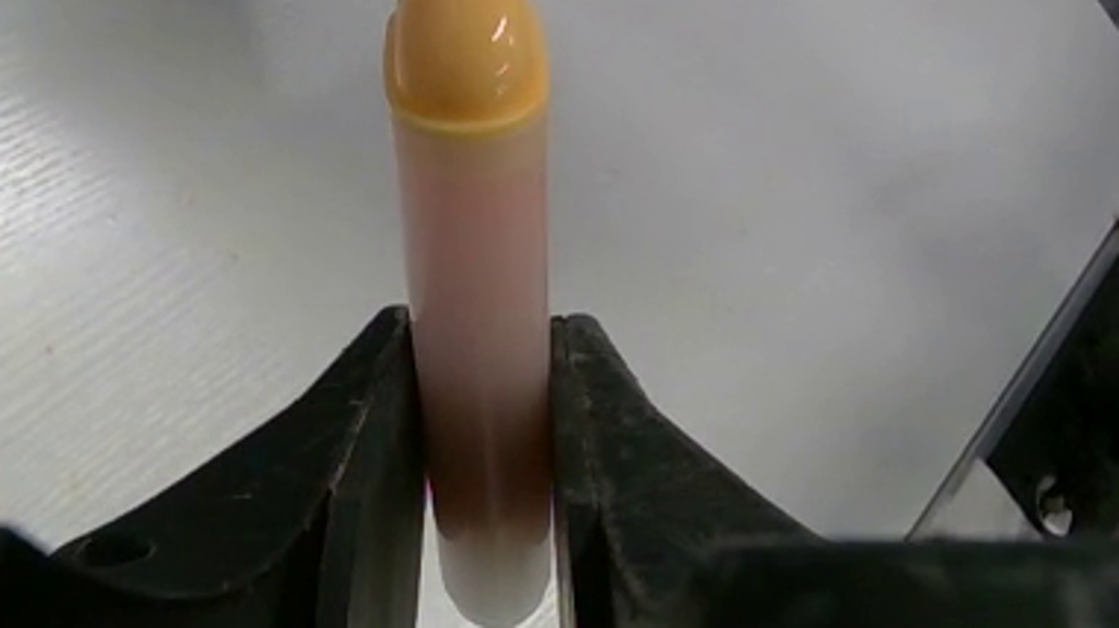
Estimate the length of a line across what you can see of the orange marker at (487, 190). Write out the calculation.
Actual size: about 1.3 cm
Edges: (401, 190), (546, 190)
Size in the image = 546 - 401 = 145 px
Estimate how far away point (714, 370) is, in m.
0.456
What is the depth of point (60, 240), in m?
0.343
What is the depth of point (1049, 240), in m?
0.604
